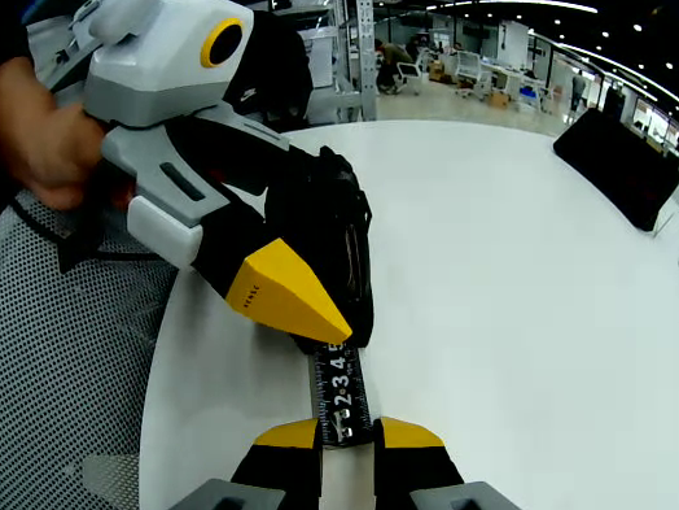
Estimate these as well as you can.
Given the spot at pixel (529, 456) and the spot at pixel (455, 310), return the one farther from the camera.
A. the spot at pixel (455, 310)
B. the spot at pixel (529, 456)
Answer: A
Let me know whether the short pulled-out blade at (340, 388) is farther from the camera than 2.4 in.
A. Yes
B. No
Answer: A
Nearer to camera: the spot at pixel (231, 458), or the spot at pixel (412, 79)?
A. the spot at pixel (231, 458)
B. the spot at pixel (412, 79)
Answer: A
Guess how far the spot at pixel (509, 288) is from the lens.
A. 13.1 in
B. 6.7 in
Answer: B
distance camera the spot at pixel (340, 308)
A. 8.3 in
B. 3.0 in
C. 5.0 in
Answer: C
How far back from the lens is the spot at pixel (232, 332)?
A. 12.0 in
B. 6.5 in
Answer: B
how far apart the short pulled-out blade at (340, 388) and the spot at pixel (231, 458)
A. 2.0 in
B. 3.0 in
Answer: B
